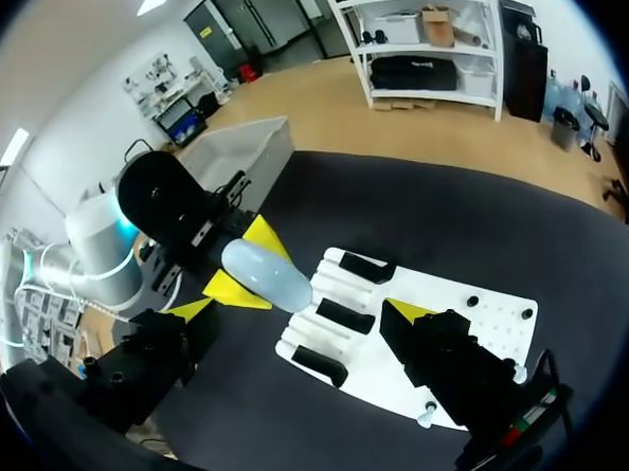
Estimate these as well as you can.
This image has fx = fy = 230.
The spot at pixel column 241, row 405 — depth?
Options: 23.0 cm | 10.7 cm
23.0 cm
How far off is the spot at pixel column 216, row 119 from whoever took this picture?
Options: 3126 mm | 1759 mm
3126 mm
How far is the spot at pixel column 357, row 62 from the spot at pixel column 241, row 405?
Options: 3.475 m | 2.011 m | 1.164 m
2.011 m
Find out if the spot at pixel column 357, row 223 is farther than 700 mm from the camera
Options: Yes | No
No
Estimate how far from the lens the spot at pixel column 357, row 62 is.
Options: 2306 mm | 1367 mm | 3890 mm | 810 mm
1367 mm
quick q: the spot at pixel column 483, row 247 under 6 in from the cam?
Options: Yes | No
No
